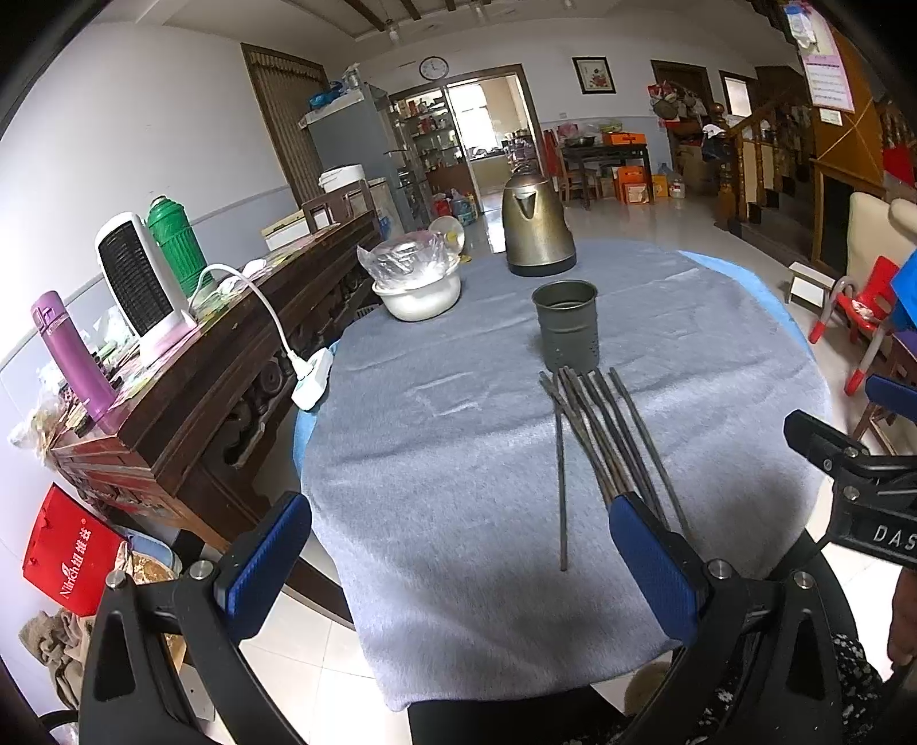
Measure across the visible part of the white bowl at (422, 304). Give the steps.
Real size ≈ 14.9 cm
Edges: (385, 305), (460, 285)
Size in pixels = sqrt((460 - 385)^2 + (305 - 285)^2) = 78 px
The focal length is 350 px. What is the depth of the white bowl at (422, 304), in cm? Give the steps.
Distance = focal length * real size / size in pixels = 350 * 14.9 / 78 = 66.9 cm
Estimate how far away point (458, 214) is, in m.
3.93
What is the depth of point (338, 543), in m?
0.33
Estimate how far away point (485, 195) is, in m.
4.47
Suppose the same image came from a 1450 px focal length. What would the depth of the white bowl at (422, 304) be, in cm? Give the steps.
Distance = focal length * real size / size in pixels = 1450 * 14.9 / 78 = 277.0 cm
